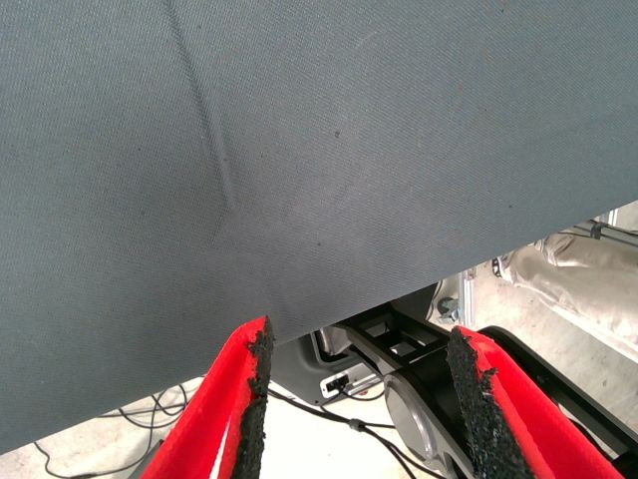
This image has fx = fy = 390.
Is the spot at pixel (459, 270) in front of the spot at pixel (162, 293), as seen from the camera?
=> no
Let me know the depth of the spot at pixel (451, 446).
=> approximately 402 millimeters
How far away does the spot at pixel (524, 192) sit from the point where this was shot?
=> approximately 200 millimeters
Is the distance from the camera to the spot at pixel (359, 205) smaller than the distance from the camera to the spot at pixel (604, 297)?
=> yes
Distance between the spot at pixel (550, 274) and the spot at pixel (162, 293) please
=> approximately 1205 millimeters
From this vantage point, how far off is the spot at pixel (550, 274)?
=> approximately 1114 millimeters
